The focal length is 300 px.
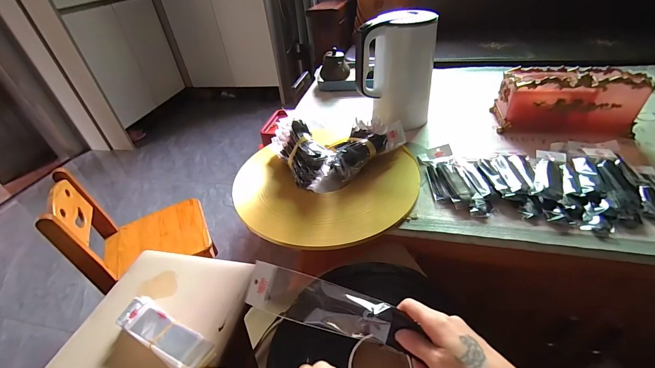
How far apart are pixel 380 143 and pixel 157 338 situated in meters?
0.571

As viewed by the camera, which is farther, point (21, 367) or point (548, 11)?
point (548, 11)

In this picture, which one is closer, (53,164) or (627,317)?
(627,317)

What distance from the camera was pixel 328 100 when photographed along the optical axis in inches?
37.88

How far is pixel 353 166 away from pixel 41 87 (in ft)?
7.421

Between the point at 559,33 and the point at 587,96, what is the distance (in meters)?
1.417

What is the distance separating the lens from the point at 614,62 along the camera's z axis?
1556 mm

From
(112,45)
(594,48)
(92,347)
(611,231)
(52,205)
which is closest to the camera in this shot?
(611,231)

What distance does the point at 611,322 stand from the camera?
535 millimetres

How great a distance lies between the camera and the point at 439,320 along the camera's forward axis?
0.283m

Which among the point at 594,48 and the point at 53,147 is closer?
the point at 594,48

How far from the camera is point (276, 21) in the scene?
2042 mm

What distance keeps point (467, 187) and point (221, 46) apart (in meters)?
2.199

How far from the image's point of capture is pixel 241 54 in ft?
7.179

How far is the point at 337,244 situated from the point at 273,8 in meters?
1.967

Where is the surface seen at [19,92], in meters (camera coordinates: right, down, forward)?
(-1.835, -0.547, 1.788)

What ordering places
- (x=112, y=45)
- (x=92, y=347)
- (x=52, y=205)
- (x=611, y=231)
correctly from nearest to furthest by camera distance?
1. (x=611, y=231)
2. (x=92, y=347)
3. (x=52, y=205)
4. (x=112, y=45)

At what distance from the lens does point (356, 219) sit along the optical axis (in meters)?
0.532

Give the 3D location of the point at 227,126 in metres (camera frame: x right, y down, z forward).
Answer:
(-0.713, -0.408, 2.147)

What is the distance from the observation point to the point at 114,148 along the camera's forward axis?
78.24 inches

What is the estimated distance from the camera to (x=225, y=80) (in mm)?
2372

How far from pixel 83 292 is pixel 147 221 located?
1.474 feet

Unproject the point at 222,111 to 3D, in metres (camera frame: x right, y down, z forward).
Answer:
(-0.816, -0.561, 2.335)
